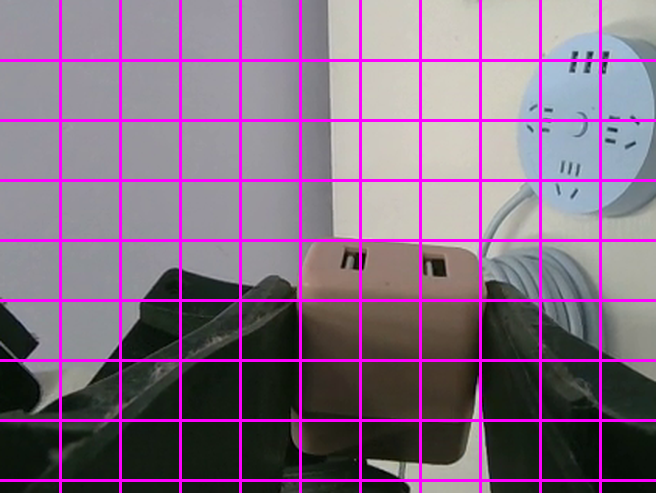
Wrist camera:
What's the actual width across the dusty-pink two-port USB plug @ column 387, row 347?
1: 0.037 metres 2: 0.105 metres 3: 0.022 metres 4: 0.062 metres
1
